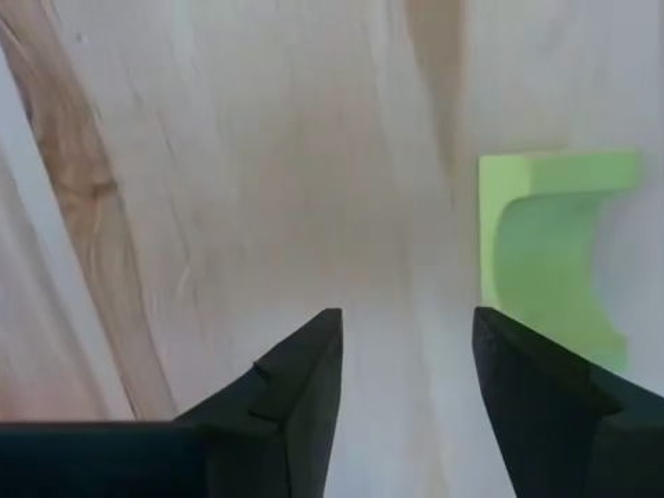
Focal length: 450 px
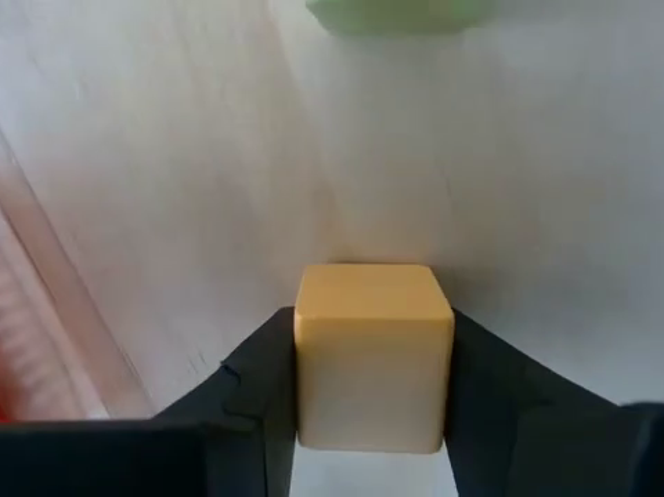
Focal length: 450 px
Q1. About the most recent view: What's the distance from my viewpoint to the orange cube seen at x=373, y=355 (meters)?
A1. 0.085

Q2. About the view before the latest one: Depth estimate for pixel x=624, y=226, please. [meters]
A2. 0.138

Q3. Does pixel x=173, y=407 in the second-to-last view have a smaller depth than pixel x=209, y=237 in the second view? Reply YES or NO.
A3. NO.

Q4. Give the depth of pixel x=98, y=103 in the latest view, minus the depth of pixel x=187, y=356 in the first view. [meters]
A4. -0.027

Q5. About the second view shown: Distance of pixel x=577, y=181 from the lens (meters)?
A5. 0.103

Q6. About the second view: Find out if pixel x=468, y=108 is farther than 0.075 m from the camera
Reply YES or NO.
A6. YES.

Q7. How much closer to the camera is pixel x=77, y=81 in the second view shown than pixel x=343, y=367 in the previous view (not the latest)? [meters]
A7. 0.033

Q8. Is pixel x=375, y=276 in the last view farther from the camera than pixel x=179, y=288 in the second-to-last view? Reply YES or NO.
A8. NO.

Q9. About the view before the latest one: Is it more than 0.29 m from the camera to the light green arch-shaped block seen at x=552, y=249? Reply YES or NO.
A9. NO.

